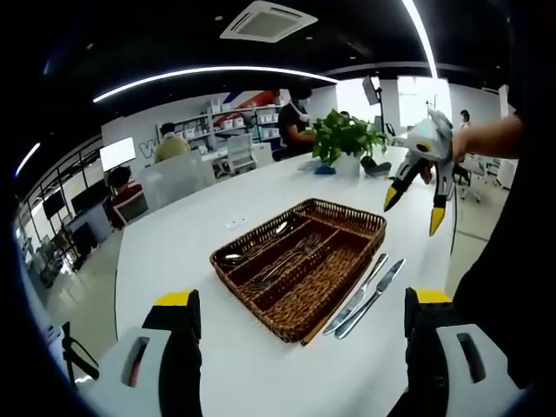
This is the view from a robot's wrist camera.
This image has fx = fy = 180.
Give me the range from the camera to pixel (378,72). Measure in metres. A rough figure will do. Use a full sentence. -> Along the camera's viewing axis, pixel (378,72) is 3.76 metres out.
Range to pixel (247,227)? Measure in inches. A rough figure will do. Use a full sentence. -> From where the picture was taken, pixel (247,227) is about 22 inches away.
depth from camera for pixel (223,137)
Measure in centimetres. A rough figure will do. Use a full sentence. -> The camera is separated from pixel (223,137) by 477 centimetres.
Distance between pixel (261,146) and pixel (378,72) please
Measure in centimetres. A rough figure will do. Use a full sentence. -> The actual distance between pixel (261,146) and pixel (378,72) is close to 426 centimetres.
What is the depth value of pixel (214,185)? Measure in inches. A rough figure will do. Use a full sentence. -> From the viewpoint of this photo, pixel (214,185) is 42 inches away.
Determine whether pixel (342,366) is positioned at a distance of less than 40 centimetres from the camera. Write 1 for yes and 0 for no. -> 1
